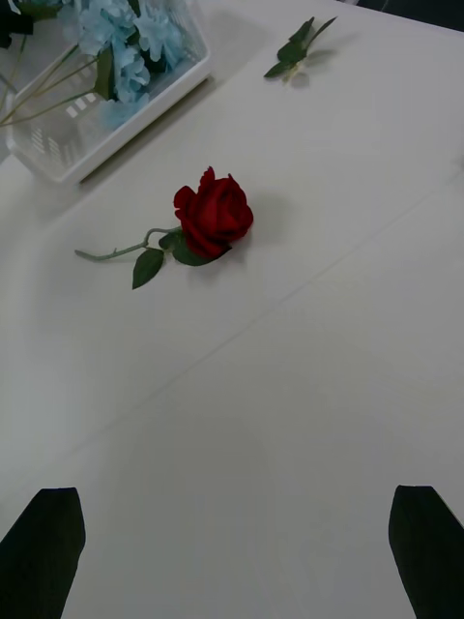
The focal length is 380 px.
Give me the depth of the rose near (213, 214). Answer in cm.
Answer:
36.8cm
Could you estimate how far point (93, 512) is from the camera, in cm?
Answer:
34.5cm
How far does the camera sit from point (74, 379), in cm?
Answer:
44.0cm
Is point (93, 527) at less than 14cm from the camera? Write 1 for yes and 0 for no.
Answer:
0
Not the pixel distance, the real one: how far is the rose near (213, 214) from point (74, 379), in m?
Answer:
0.249m
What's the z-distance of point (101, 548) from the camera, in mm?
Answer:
323mm
